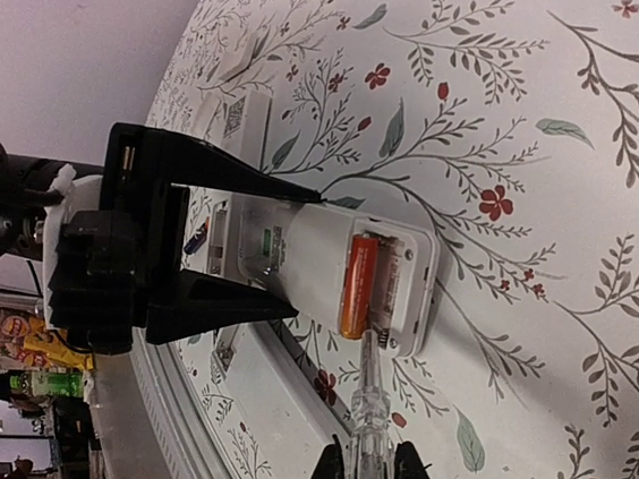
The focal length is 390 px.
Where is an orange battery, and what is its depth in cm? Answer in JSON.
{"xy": [364, 251], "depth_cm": 15.0}
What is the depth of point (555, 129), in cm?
12.8
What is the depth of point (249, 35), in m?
0.328
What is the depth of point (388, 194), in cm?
18.0
